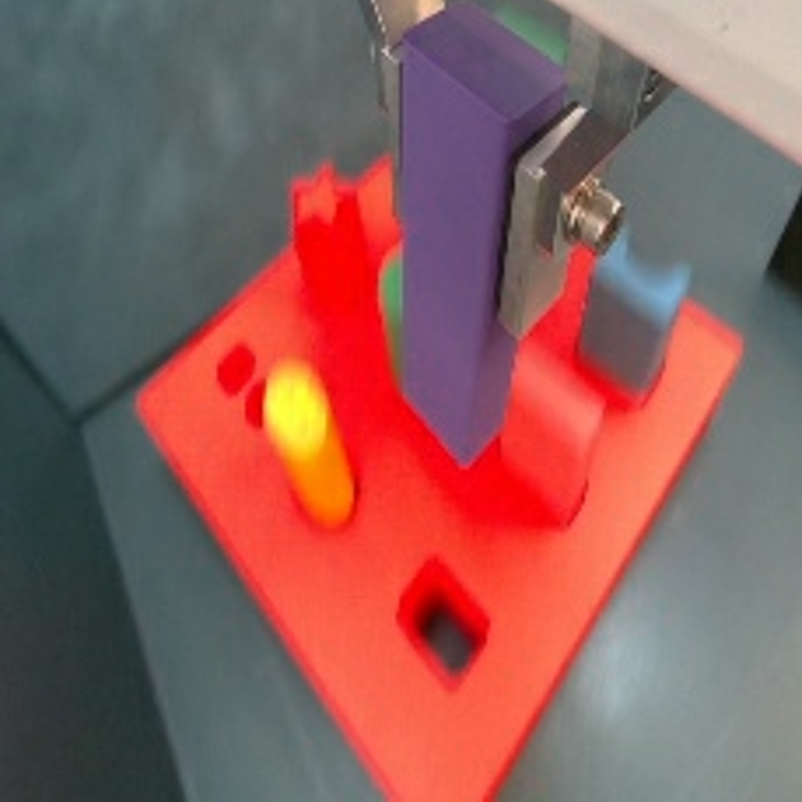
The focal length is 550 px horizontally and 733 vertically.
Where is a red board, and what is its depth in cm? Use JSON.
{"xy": [351, 604], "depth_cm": 24.0}
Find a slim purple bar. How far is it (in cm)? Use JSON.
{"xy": [471, 89], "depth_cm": 11.0}
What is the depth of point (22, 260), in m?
0.33
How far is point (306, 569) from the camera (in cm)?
24.8
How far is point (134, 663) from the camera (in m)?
0.28
